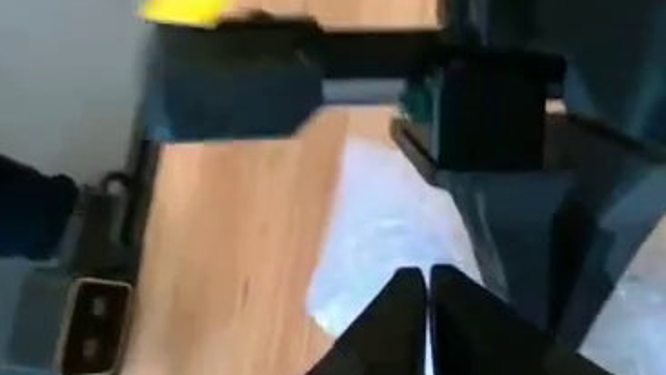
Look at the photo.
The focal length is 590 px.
### How far is the spot at <171, 146> from me, looking through this camera? Round it. Spell it out.
twelve inches

### i need the depth for the spot at <13, 42>
Round it. Spell it out.
forty-eight inches

### Please verify whether the lens is less than 3 inches from the spot at <590, 263>. Yes or no?
no

### What's the distance from my viewpoint to the spot at <377, 252>? Round it. Spell it out.
eleven inches

